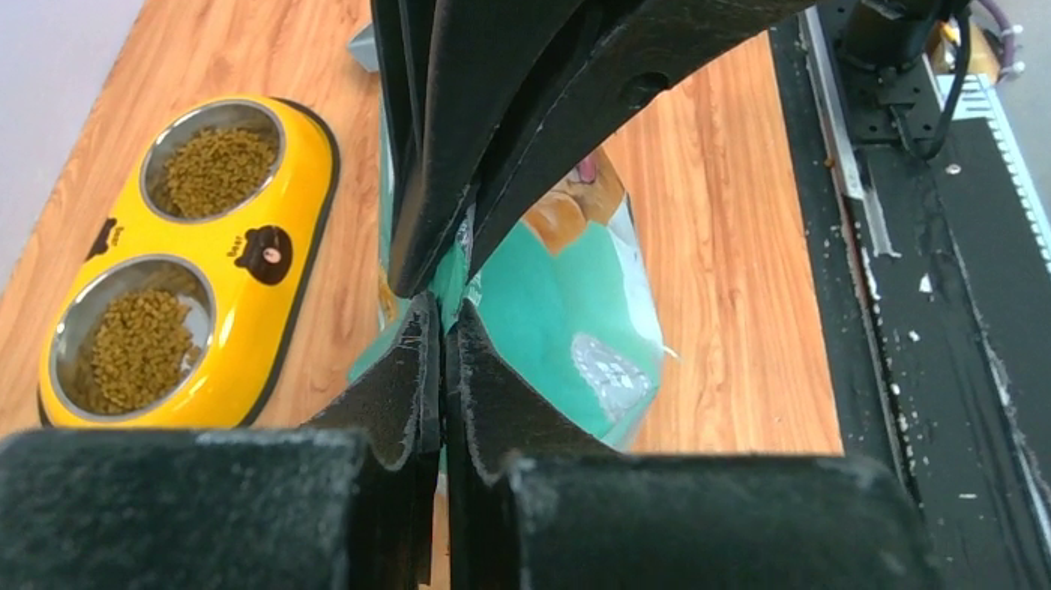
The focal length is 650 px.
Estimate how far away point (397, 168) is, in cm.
16.1
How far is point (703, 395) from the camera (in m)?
0.46
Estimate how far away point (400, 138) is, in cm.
16.0
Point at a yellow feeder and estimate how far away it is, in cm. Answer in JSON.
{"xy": [233, 258], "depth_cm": 52.3}
